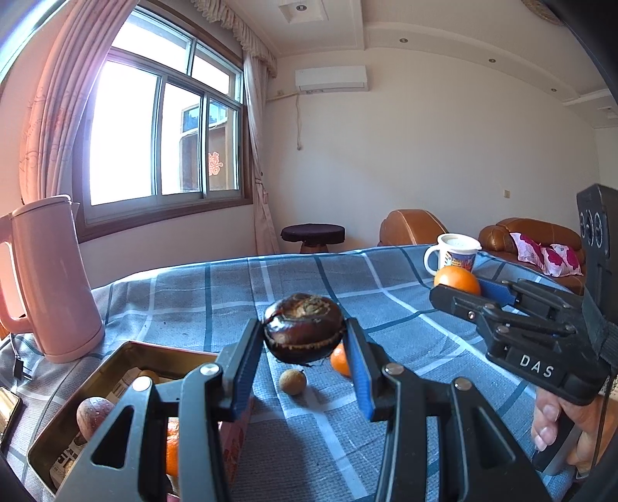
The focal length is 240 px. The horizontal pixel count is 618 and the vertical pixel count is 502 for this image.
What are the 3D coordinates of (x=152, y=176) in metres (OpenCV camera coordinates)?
(-0.921, -0.541, 1.166)

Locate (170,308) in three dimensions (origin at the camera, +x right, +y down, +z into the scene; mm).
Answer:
(-211, 71, 331)

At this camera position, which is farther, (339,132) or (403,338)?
(339,132)

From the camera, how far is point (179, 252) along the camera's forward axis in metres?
1.385

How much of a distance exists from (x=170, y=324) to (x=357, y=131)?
2503mm

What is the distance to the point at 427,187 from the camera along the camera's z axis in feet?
7.069

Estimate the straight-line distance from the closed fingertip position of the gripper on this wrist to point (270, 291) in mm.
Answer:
268

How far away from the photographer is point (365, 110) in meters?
2.067

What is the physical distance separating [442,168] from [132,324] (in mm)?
2725

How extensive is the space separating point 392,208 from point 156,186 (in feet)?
7.097

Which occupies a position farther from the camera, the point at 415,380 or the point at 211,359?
the point at 211,359

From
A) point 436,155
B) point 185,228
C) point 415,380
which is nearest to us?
point 415,380

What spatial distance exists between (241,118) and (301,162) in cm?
81.3

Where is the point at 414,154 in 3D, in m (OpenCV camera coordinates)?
(1.176, -1.155, 2.087)

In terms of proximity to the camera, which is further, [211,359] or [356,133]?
[356,133]

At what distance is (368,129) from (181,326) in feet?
8.278

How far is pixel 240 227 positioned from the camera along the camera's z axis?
7.093 ft

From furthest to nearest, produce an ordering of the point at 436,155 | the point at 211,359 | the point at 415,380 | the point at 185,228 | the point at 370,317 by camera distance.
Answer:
the point at 436,155 → the point at 185,228 → the point at 370,317 → the point at 211,359 → the point at 415,380

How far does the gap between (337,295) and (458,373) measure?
0.790ft

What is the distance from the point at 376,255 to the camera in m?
0.478

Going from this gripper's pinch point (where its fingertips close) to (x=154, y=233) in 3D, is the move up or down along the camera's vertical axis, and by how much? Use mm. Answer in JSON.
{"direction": "up", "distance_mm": 213}

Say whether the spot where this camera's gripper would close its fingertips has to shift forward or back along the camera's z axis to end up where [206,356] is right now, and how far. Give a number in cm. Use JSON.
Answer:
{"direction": "forward", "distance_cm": 6.4}

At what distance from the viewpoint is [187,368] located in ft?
0.674

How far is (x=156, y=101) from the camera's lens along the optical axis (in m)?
1.017

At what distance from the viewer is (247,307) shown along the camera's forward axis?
1.156ft

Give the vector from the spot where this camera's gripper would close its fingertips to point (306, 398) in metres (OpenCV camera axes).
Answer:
(0.004, 0.093, 0.068)

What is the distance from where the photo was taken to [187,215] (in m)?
1.448
